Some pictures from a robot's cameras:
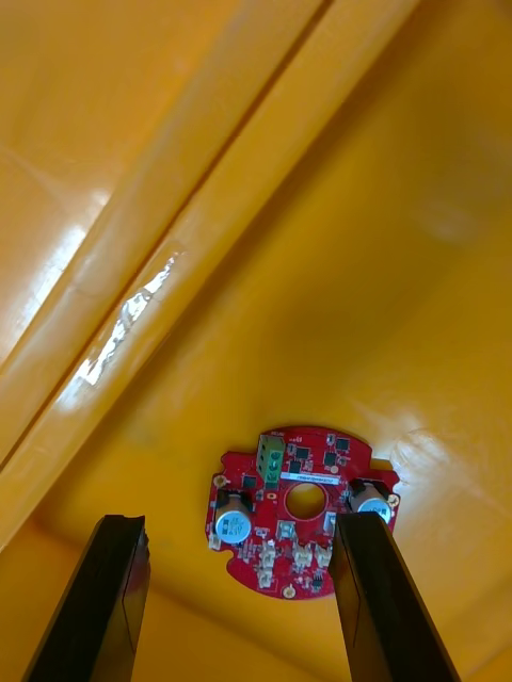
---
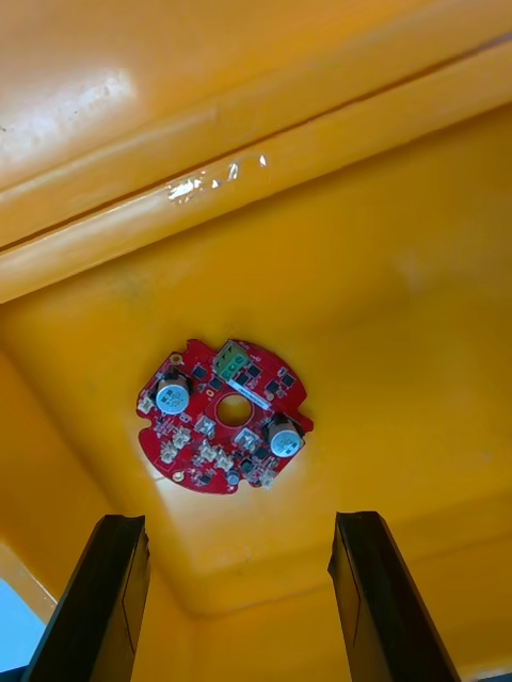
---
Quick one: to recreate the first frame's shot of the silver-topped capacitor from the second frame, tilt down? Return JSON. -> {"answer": "no"}
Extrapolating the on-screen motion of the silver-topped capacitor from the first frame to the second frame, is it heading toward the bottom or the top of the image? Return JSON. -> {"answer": "the top"}
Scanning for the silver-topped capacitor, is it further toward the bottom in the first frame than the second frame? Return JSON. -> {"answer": "yes"}
